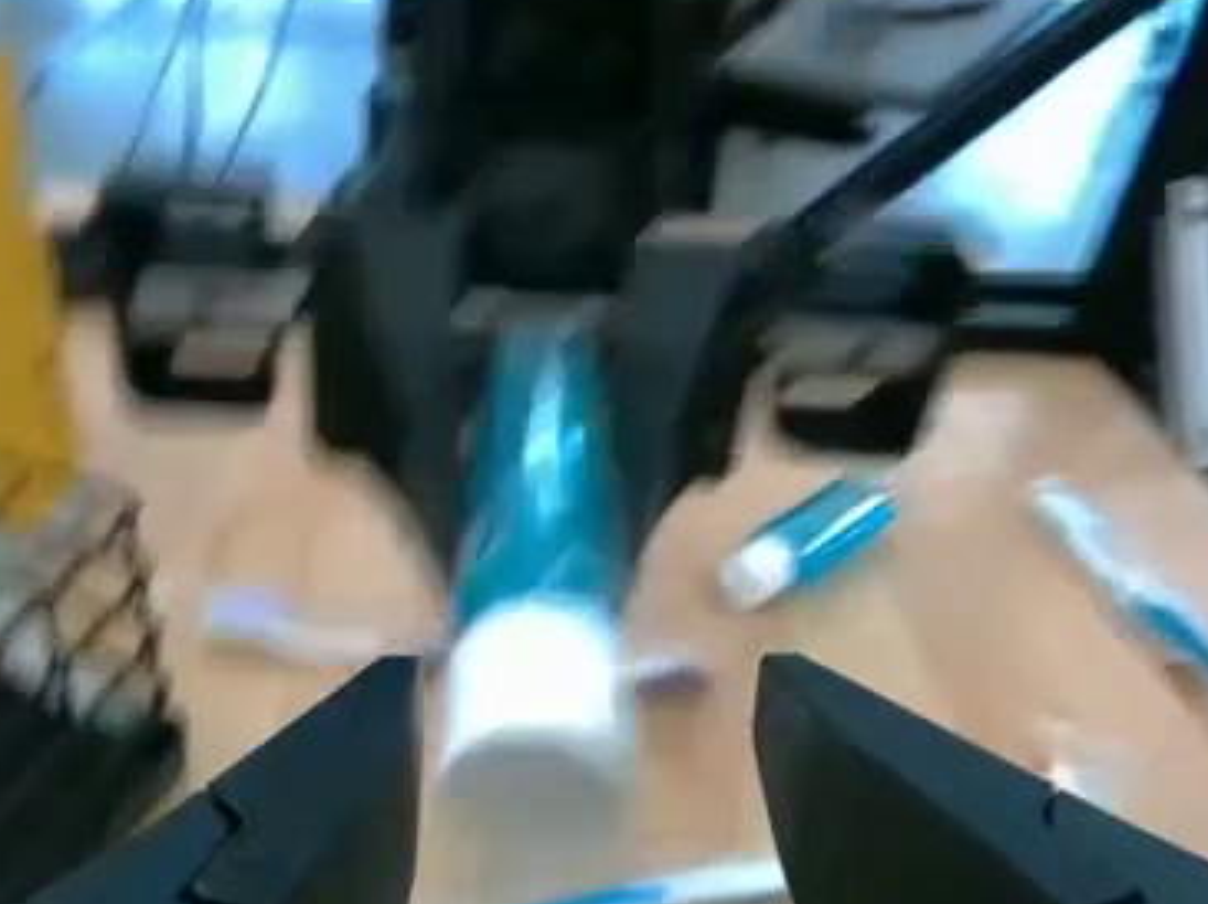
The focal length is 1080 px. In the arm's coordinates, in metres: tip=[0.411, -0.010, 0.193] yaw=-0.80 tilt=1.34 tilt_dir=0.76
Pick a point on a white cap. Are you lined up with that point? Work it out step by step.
White cap: pixel (527, 710)
Where the gripper would land, going straight down: (583, 701)
Error right in the picture ≈ -0.005 m
Error up in the picture ≈ -0.002 m
Picture right, in the arm's axes = (cos(yaw), sin(yaw)) = (cos(-0.80), sin(-0.80)) = (0.697, -0.717)
Picture up, in the arm's axes = (-sin(yaw), cos(yaw)) = (0.717, 0.697)
Move = error right × picture right + error up × picture up = -0.005 × (0.697, -0.717) + (-0.002) × (0.717, 0.697) = (-0.005, 0.002) m
Target = tip + move = (0.411, -0.010) + (-0.005, 0.002) = (0.406, -0.008) m
Distance to move = √((-0.005)² + 0.002²) = 0.005 m
Lined up (within 0.02 m)? 0.005 < 0.02, so yes
